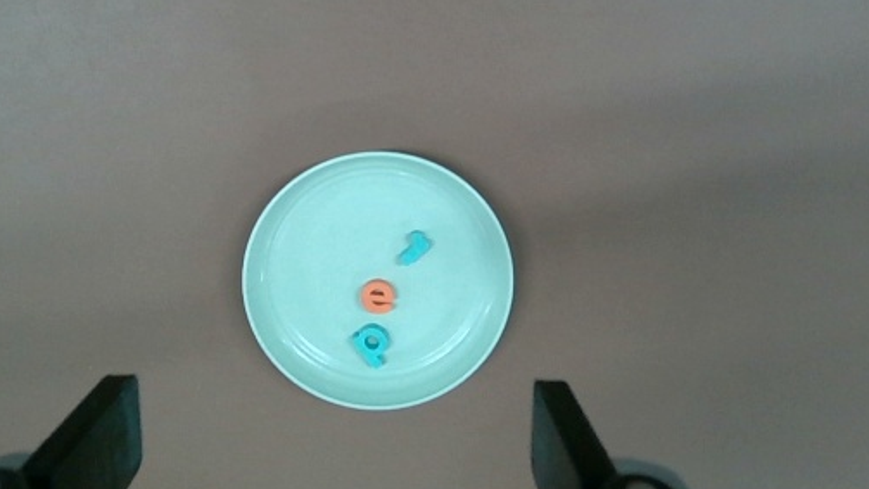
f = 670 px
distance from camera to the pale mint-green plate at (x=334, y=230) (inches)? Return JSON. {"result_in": 20}
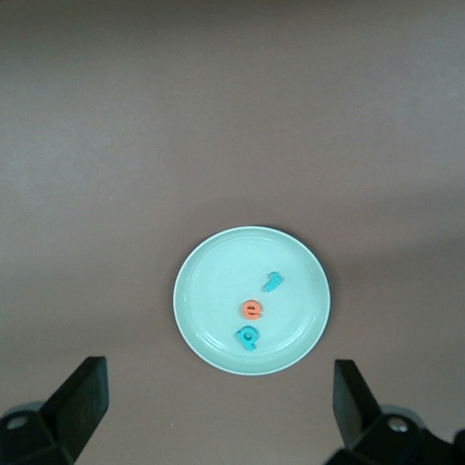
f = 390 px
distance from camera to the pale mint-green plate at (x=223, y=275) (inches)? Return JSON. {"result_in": 20}
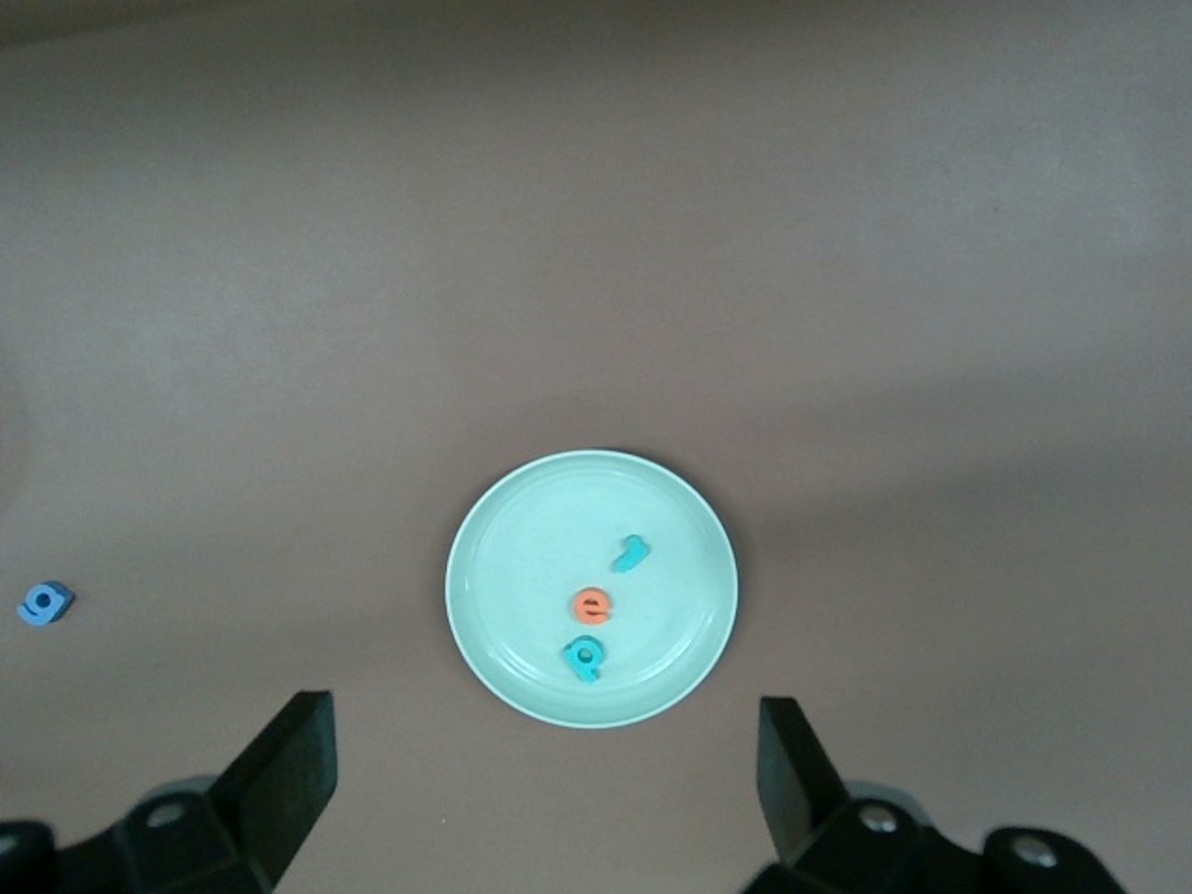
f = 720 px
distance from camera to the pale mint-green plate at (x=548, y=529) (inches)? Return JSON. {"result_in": 20}
